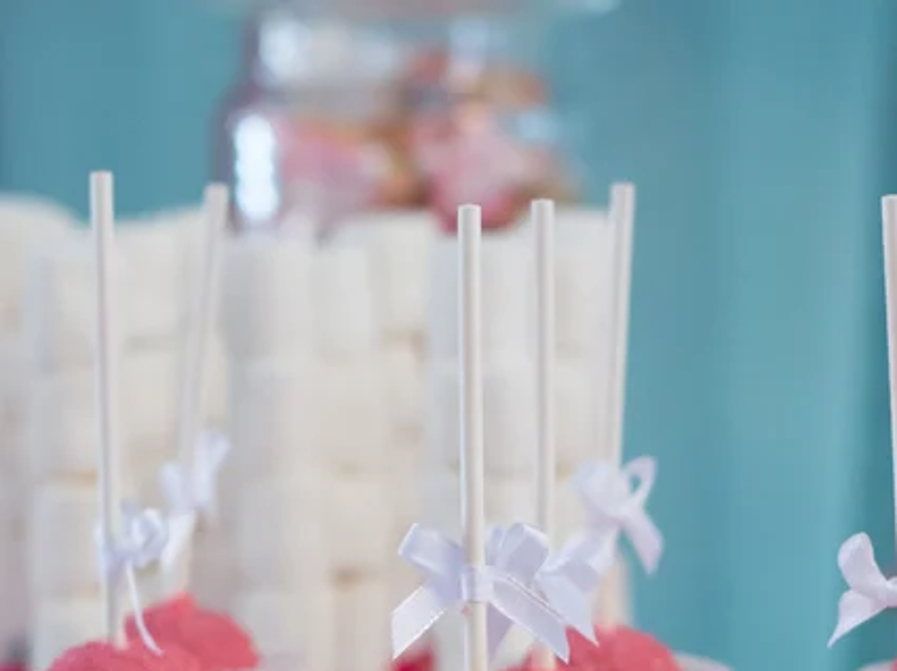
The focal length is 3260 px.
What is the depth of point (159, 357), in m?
0.822
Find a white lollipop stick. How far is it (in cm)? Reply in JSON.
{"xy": [471, 452], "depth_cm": 55.7}
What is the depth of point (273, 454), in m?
0.819
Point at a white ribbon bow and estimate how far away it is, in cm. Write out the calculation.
Pixel: (473, 587)
Opposite edges: (399, 556), (564, 621)
Span in pixels = √((564 − 399)² + (621 − 556)²) = 177 px
Real span ≈ 3.1 cm
Depth = focal length × real span ÷ span in pixels = 3260 × 3.1 ÷ 177 = 57.1 cm
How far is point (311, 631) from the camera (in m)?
0.834
